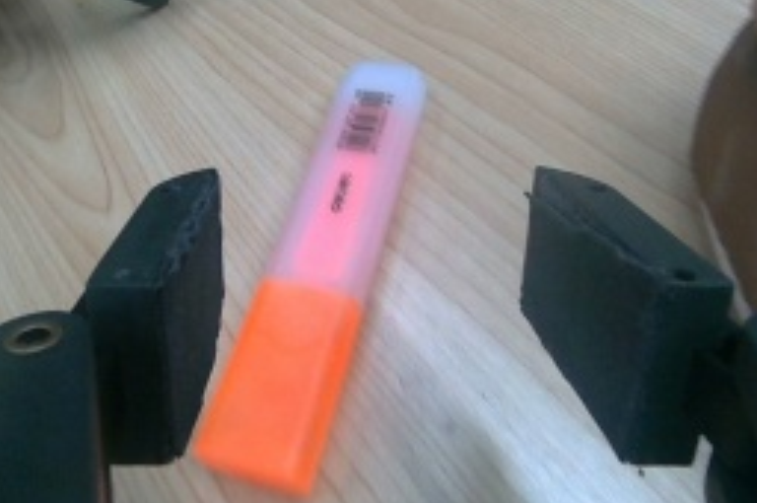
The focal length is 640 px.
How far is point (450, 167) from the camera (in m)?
0.18
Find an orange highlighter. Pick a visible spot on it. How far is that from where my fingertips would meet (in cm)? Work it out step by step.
Where the fingertips would meet: pixel (371, 229), depth ≈ 11.2 cm
Orange highlighter: pixel (276, 397), depth ≈ 13.0 cm
Ahead = object depth − fingertip depth = 13.0 − 11.2 = 1.8 cm
Right of the fingertips ≈ -1.8 cm
Down from the fingertips ≈ 3.6 cm
Straight-line distance = √(ahead² + right² + down²) = √(1.8² + (-1.8)² + 3.6²) = 4.4 cm
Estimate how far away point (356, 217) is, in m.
0.15
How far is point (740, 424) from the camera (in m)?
0.07
